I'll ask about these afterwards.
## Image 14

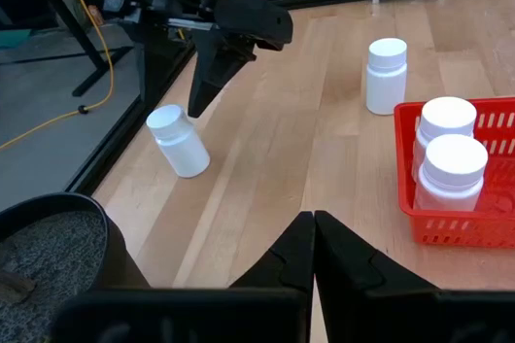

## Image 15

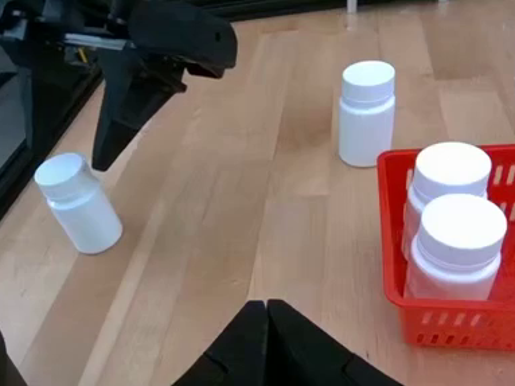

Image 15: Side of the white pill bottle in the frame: left.
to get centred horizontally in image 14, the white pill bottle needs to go right.
